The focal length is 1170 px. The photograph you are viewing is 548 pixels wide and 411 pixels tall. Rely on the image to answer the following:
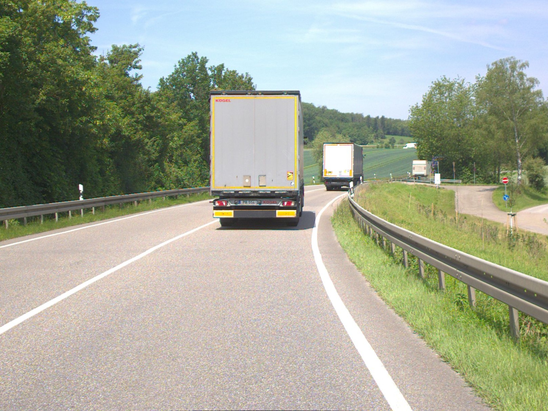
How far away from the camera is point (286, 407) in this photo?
314 inches

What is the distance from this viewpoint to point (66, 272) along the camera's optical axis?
18602 millimetres

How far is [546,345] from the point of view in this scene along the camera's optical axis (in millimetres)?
9371

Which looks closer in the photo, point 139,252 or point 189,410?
point 189,410

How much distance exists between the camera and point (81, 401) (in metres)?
8.16

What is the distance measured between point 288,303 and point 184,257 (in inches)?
315

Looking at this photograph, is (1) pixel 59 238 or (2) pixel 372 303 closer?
(2) pixel 372 303

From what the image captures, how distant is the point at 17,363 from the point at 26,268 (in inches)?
391

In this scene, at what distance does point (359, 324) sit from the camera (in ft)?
40.2

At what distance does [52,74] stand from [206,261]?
24.2 metres

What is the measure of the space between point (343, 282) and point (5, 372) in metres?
8.45

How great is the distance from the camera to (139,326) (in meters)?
12.2

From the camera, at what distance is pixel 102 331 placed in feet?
38.1

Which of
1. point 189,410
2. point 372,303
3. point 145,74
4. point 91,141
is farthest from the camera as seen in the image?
point 145,74

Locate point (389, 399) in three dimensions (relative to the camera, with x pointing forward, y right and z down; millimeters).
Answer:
(8140, 797, 1336)

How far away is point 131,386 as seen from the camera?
28.2 feet

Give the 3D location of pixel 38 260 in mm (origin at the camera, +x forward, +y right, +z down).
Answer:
(21025, -4232, 989)

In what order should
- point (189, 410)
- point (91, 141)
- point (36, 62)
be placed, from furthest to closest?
point (91, 141)
point (36, 62)
point (189, 410)

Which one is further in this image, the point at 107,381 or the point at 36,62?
the point at 36,62

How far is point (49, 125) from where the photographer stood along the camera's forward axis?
4592 centimetres

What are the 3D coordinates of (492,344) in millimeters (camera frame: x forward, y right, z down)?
(9572, 1772, 1124)

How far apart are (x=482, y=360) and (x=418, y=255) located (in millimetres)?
8922

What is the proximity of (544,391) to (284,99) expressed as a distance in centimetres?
2503
